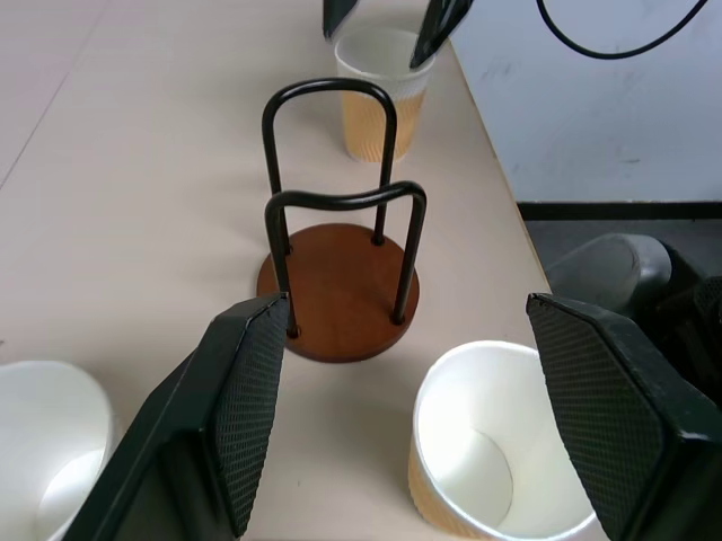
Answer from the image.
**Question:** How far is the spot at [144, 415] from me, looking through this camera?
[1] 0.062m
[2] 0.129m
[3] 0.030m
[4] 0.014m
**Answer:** 1

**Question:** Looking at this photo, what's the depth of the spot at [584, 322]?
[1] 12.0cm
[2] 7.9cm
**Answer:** 2

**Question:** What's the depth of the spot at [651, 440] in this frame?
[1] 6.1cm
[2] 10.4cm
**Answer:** 1

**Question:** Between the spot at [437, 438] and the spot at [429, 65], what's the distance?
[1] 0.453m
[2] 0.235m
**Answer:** 2

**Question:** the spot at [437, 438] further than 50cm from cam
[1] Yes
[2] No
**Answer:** 2

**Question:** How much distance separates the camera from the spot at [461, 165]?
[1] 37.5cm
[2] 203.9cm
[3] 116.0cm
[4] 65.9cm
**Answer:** 1

